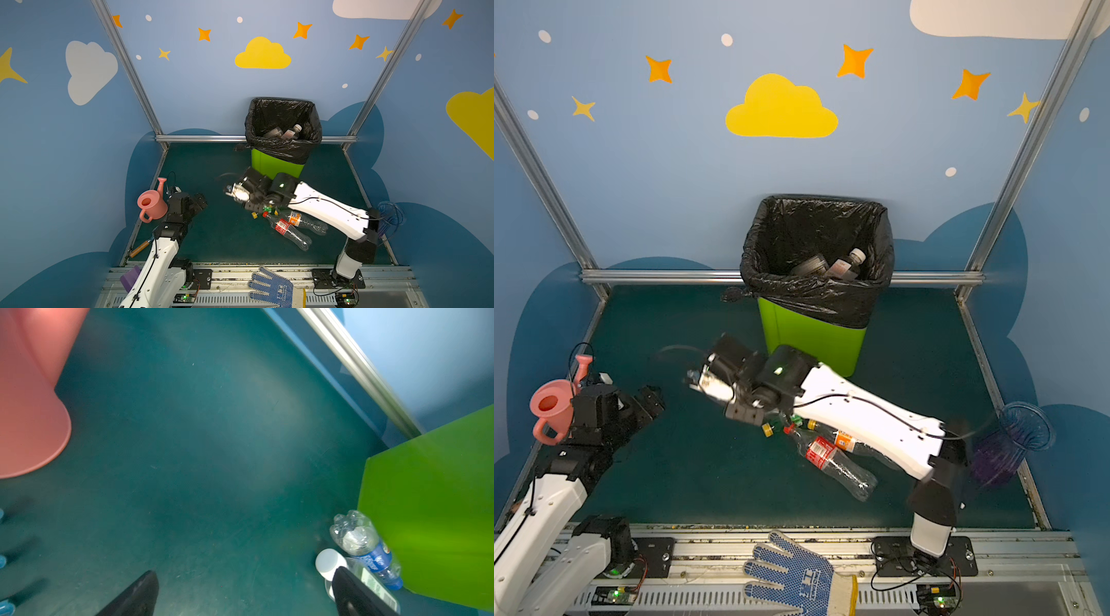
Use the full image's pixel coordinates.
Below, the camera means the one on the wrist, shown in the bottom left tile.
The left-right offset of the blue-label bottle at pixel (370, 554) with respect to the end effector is 19.7 cm to the right.
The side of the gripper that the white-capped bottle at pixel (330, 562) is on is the right.
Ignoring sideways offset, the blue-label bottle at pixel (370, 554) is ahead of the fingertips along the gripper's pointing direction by 12.1 cm.
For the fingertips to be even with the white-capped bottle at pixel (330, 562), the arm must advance 10.7 cm.
